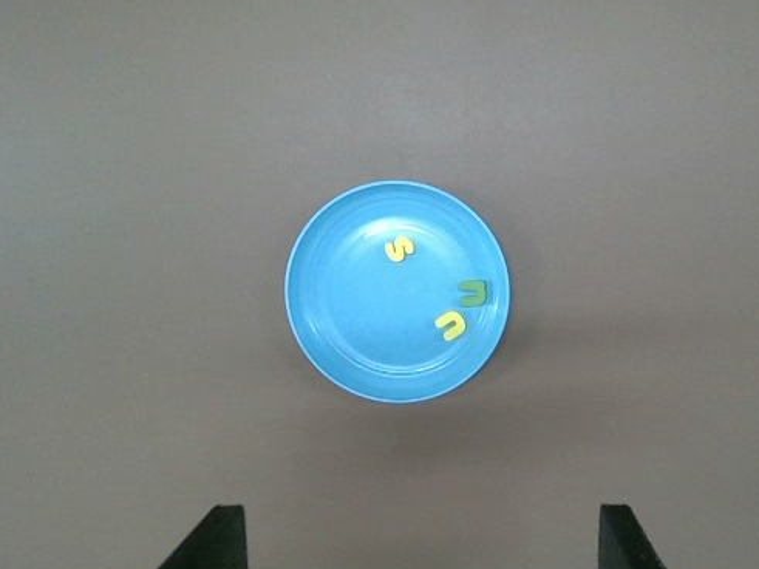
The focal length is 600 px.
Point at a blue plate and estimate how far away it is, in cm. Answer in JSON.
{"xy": [398, 275], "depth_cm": 54.2}
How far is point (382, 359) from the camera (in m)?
0.550
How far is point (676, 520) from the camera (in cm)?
58.1
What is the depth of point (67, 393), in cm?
56.4
